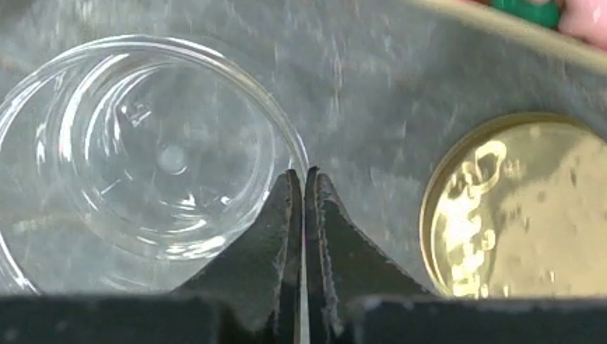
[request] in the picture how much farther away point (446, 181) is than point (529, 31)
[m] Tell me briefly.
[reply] by 0.044 metres
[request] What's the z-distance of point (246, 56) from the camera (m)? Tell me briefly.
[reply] It's 0.216 metres away.
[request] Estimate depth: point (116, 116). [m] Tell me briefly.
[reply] Roughly 0.219 metres from the viewpoint.
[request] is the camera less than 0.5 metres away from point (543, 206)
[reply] Yes
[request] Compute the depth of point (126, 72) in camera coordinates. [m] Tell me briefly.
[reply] About 0.215 metres from the camera.
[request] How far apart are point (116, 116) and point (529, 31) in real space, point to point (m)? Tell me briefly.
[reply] My estimate is 0.144 metres.
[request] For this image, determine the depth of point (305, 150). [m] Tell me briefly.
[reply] It's 0.226 metres away.
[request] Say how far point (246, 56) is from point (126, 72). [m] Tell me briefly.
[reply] roughly 0.043 metres
